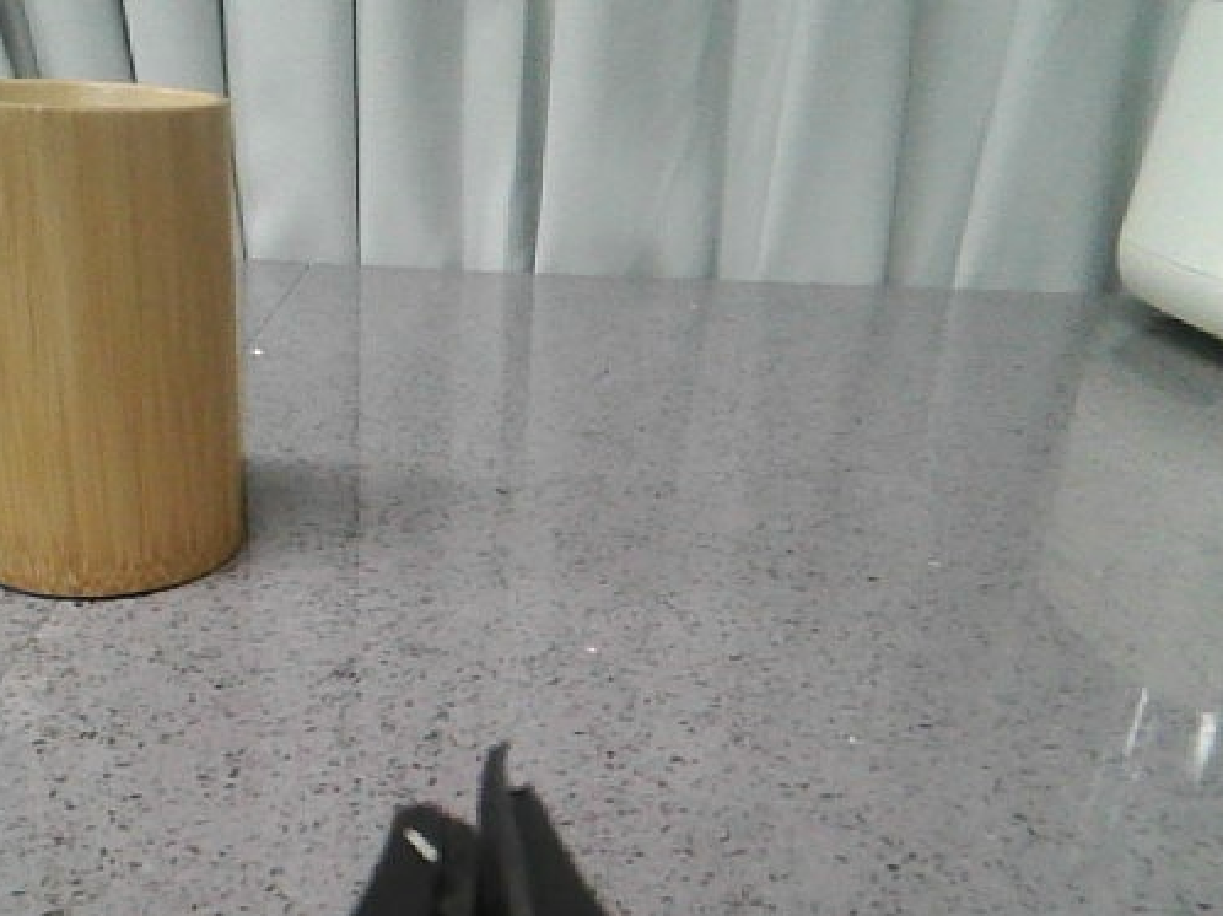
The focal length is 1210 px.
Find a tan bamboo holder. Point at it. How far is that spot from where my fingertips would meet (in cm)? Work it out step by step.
Where the fingertips would meet: pixel (480, 893), depth ≈ 11.7 cm
Tan bamboo holder: pixel (77, 197), depth ≈ 29.4 cm
Forward = object depth - fingertip depth = 29.4 - 11.7 = 17.7 cm
Right of the fingertips ≈ -9.3 cm
Down from the fingertips ≈ -12.0 cm
Straight-line distance = √(forward² + right² + down²) = √(17.7² + (-9.3)² + (-12.0)²) = 23.3 cm
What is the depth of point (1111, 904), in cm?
23.8
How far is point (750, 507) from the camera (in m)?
0.417
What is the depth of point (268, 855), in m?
0.244
